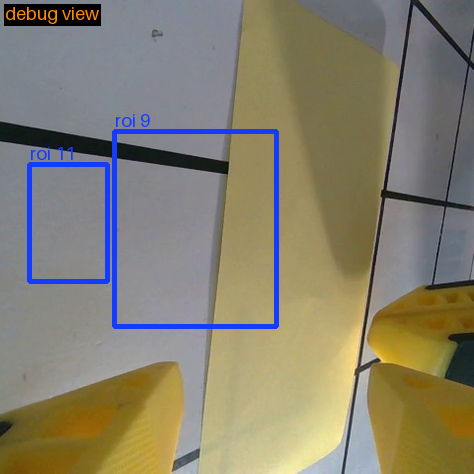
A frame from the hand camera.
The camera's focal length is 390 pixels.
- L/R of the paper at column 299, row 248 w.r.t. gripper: Right.
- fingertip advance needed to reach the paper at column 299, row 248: 0.07 m.
